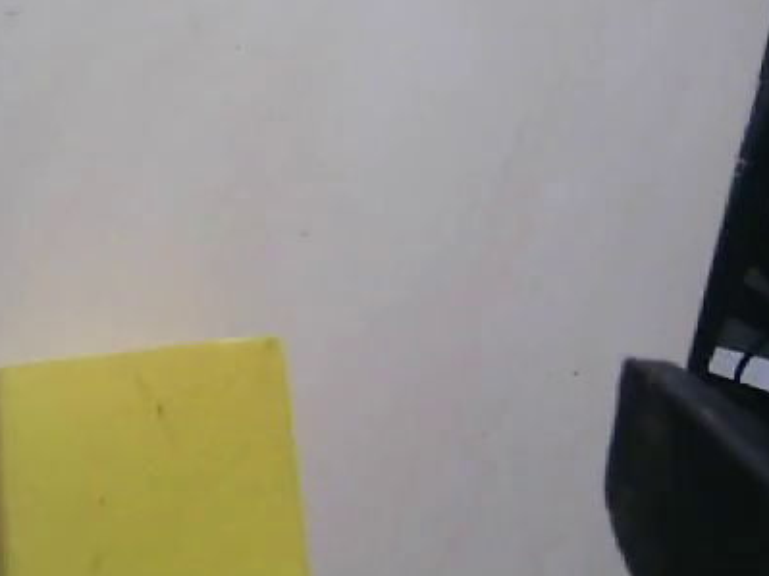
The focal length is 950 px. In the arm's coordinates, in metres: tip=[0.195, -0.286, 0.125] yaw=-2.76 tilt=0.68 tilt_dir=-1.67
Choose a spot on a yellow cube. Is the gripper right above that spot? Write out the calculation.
Yellow cube: pixel (139, 469)
Going straight down, the gripper lands at: (162, 413)
Offset right in the image ≈ -0.004 m
Offset up in the image ≈ -0.010 m
Image right, in the arm's axes = (cos(yaw), sin(yaw)) = (cos(-2.76), sin(-2.76)) = (-0.928, -0.372)
Image up, in the arm's axes = (-sin(yaw), cos(yaw)) = (0.372, -0.928)
Move = offset right × image right + offset up × image up = -0.004 × (-0.928, -0.372) + (-0.010) × (0.372, -0.928) = (0.000, 0.011) m
Target = tip + move = (0.195, -0.286) + (0.000, 0.011) = (0.195, -0.275) m
Length of the move = √(0.000² + 0.011²) = 0.011 m
Lined up (within 0.02 m)? 0.011 < 0.02, so yes
